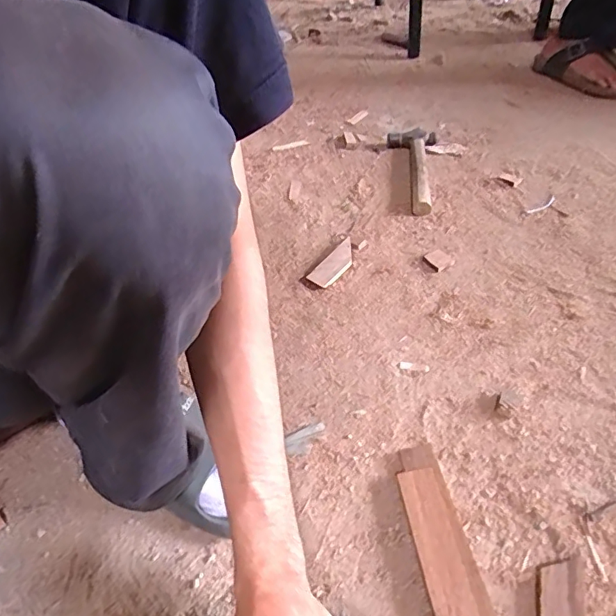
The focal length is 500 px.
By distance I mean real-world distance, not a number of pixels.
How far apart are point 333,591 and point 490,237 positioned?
0.55m

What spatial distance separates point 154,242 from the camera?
0.639 ft

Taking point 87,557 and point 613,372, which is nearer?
point 87,557

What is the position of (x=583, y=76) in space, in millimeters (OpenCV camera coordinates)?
(604, -508, 1104)

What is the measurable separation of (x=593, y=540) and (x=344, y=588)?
229 mm

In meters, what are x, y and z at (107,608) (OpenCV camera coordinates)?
(-0.180, 0.269, 0.451)

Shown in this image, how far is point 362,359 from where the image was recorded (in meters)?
0.64

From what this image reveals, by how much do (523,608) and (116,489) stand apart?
0.35 meters

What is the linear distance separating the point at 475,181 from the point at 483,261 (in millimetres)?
209

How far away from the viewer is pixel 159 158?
0.601 feet

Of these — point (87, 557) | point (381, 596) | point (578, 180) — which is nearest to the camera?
point (381, 596)

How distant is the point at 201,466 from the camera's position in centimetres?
47.4

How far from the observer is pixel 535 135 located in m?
0.96

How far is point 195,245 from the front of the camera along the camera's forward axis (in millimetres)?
210

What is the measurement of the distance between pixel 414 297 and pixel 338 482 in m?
0.29

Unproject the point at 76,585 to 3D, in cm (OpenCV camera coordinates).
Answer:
(-21.5, 25.7, 46.8)

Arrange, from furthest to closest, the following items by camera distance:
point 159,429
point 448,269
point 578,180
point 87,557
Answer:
point 578,180, point 448,269, point 87,557, point 159,429

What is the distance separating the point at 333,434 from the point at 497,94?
3.056ft

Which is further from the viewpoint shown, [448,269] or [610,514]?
[448,269]

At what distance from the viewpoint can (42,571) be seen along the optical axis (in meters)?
0.48

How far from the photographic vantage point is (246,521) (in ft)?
1.21

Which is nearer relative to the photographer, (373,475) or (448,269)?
(373,475)

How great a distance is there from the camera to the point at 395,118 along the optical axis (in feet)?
3.59
